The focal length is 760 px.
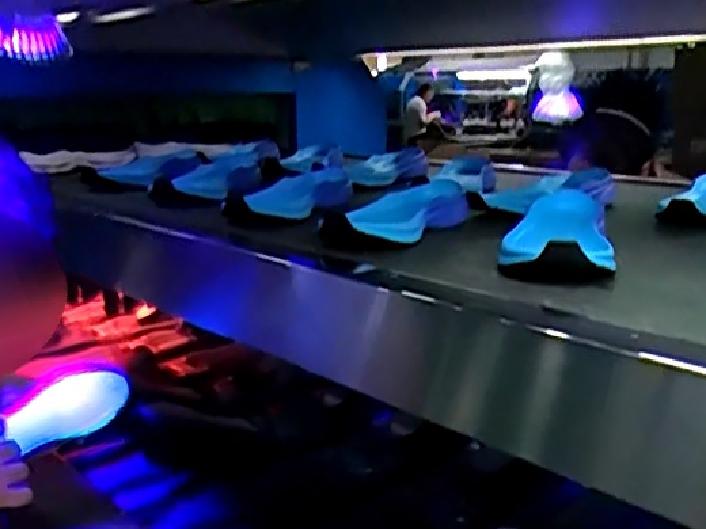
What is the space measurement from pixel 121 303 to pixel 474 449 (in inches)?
46.35

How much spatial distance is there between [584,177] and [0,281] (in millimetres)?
823

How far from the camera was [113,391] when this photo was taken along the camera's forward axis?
38.05 inches

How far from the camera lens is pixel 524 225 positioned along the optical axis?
743 millimetres

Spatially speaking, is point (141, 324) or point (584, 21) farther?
point (141, 324)

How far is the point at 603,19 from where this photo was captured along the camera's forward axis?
1780mm

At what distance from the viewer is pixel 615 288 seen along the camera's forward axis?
0.627m

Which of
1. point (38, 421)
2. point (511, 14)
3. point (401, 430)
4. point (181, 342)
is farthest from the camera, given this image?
point (181, 342)

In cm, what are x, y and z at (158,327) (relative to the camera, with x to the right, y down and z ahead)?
(-50.7, 16.4, 199.3)

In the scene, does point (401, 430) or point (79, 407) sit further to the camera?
point (401, 430)

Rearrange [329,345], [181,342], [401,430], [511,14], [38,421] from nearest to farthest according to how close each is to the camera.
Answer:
1. [329,345]
2. [38,421]
3. [401,430]
4. [511,14]
5. [181,342]

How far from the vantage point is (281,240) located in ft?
3.068

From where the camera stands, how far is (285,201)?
945 mm

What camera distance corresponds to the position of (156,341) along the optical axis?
77.04 inches

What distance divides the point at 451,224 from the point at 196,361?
1124mm

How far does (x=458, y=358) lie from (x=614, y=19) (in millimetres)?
1476

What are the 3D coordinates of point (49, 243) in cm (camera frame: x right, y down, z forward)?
(-41.8, -2.9, 105.5)

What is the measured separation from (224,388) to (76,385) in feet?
2.360

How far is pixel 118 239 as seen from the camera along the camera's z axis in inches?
44.26

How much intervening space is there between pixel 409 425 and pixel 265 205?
60.2cm

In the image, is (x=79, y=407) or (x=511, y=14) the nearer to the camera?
(x=79, y=407)

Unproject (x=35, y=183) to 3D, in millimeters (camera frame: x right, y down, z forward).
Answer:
(-357, -91, 863)

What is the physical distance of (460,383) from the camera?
59.3 centimetres
